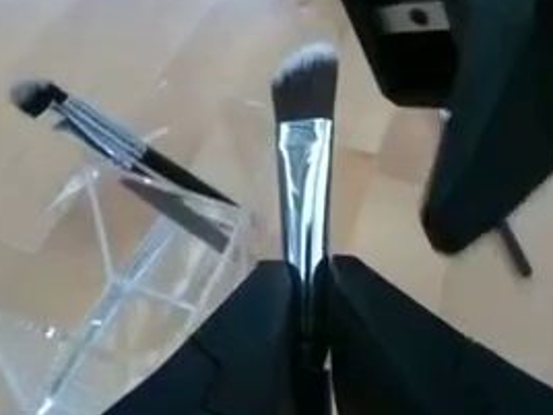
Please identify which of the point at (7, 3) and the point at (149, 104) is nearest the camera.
The point at (149, 104)
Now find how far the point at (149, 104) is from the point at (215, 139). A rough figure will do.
52 millimetres
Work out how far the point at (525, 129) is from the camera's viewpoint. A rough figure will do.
146 millimetres
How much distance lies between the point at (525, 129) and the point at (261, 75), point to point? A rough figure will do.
302 millimetres
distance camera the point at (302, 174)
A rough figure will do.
118 millimetres
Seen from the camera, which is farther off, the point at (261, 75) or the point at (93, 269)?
The point at (261, 75)
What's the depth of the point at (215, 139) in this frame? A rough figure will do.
387 millimetres
